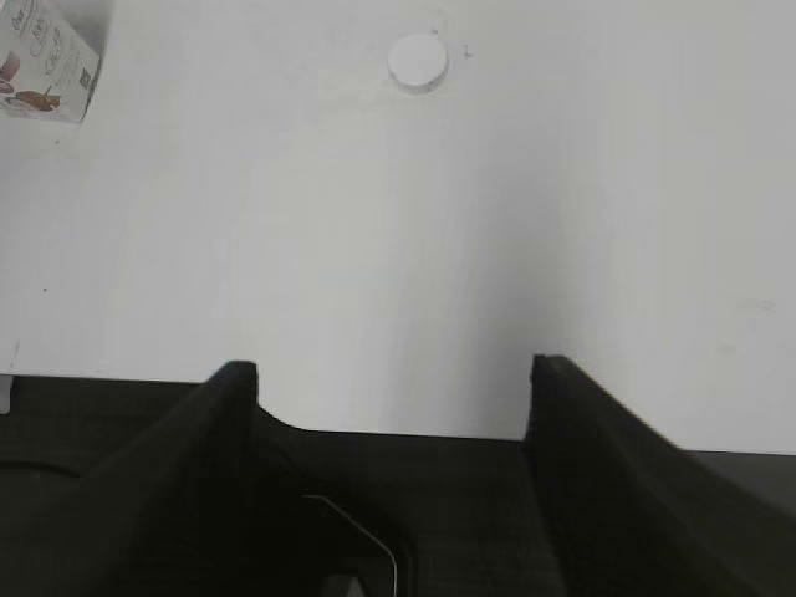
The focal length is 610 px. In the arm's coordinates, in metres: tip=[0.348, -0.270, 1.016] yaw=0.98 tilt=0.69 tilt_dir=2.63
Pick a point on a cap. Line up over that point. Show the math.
Cap: pixel (416, 62)
Going straight down, the gripper lands at: (418, 427)
Error right in the image ≈ 0.005 m
Error up in the image ≈ 0.239 m
Image right, in the arm's axes = (cos(yaw), sin(yaw)) = (cos(0.98), sin(0.98)) = (0.557, 0.830)
Image up, in the arm's axes = (-sin(yaw), cos(yaw)) = (-0.830, 0.557)
Move = error right × image right + error up × image up = 0.005 × (0.557, 0.830) + 0.239 × (-0.830, 0.557) = (-0.196, 0.137) m
New position = tip + move = (0.348, -0.270) + (-0.196, 0.137) = (0.152, -0.133) m
Length of the move = √((-0.196)² + 0.137²) = 0.239 m
Lined up before the move (within 0.02 m)? 0.239 ≥ 0.02, so no
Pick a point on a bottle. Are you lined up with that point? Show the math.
Bottle: pixel (44, 62)
Going straight down, the gripper lands at: (418, 427)
Error right in the image ≈ -0.218 m
Error up in the image ≈ 0.216 m
Image right, in the arm's axes = (cos(yaw), sin(yaw)) = (cos(0.98), sin(0.98)) = (0.557, 0.830)
Image up, in the arm's axes = (-sin(yaw), cos(yaw)) = (-0.830, 0.557)
Move = error right × image right + error up × image up = -0.218 × (0.557, 0.830) + 0.216 × (-0.830, 0.557) = (-0.301, -0.061) m
New position = tip + move = (0.348, -0.270) + (-0.301, -0.061) = (0.047, -0.331) m
Length of the move = √((-0.301)² + (-0.061)²) = 0.307 m
Lined up (within 0.02 m)? 0.307 ≥ 0.02, so no
